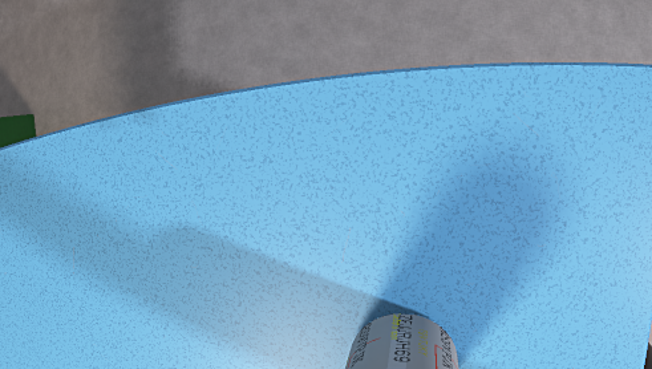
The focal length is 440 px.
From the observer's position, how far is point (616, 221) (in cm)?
21.3

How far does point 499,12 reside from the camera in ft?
3.41

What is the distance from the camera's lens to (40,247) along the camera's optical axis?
30.4 cm

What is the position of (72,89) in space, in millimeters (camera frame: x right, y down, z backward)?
(-890, -337, -1352)

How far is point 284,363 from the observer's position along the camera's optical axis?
0.27m

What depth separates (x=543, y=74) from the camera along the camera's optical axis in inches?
8.28

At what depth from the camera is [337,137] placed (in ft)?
0.79

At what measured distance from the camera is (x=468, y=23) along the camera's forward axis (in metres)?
1.06

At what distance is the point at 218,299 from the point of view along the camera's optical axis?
0.897 ft

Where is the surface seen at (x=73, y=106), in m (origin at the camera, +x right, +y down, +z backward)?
(-0.884, -0.279, -1.361)

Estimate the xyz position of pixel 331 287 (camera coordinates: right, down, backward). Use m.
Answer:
(0.002, 0.060, -0.255)

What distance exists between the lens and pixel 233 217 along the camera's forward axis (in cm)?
26.1

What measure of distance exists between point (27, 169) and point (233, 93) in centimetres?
19.0
